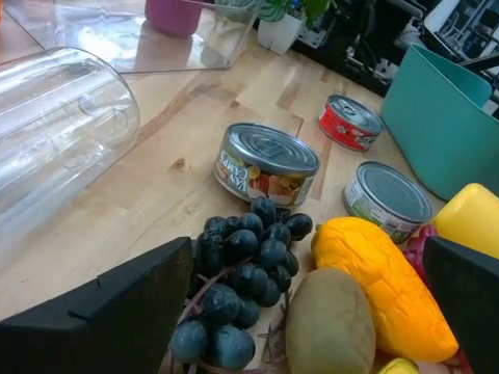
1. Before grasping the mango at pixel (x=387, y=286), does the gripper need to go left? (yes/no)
no
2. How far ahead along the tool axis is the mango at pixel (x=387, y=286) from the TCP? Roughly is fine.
About 8 centimetres along the axis.
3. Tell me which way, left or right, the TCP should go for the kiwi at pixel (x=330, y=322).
Should be right.
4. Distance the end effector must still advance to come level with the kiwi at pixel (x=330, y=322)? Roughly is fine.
About 4 centimetres, forward only.
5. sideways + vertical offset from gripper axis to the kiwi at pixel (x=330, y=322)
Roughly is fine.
The gripper should go 2 centimetres to the right and 7 centimetres down.
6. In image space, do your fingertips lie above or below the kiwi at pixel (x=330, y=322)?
In the 2D image, the fingertips are above the kiwi at pixel (x=330, y=322).
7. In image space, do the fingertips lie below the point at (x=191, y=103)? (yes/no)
Yes.
